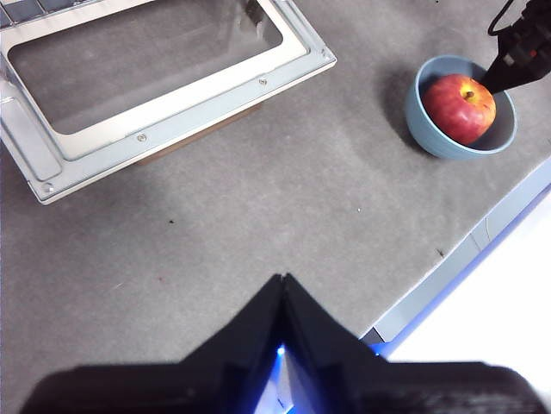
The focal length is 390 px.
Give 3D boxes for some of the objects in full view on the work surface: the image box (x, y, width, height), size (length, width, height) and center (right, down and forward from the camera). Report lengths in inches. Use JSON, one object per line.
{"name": "blue bowl", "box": [406, 55, 111, 105], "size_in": [4.6, 4.4, 2.3], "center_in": [7.6, -4.0, 17.0]}

